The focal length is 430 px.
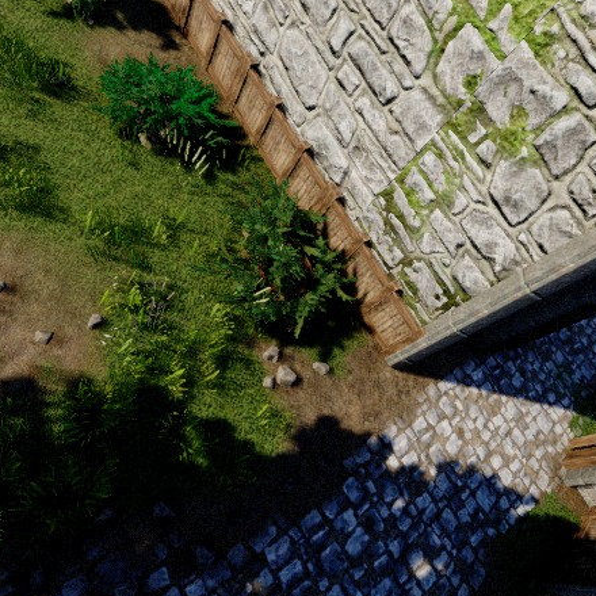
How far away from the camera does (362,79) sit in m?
6.86

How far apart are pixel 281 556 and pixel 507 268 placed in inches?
199

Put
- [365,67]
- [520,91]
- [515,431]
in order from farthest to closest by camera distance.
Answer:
[515,431]
[365,67]
[520,91]

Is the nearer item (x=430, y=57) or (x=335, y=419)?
(x=430, y=57)

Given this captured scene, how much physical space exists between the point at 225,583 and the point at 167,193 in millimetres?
5946

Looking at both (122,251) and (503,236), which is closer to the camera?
(503,236)

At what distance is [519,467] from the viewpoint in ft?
27.4

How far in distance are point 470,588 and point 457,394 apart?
3.35 metres

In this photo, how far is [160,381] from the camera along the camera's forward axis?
19.5 feet

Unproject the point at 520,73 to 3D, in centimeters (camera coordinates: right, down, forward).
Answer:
(265, -263, 514)

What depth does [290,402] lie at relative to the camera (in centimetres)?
681

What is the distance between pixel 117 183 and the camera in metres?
7.26

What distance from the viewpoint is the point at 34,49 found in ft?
24.5

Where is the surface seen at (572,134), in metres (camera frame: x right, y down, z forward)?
(3.16, -1.86, 4.91)

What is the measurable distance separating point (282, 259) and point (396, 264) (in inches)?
83.5

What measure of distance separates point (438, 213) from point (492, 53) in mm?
2090

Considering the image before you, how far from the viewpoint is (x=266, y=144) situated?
8782 millimetres

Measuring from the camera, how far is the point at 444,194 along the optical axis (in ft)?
20.8

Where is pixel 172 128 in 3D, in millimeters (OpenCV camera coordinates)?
(-2156, -2942, 7912)

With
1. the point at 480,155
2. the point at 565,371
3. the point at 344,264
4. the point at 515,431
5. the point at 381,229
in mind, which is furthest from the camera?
the point at 565,371

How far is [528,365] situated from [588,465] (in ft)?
7.96

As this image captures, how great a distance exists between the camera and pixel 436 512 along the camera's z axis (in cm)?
706

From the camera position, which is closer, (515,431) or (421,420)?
(421,420)
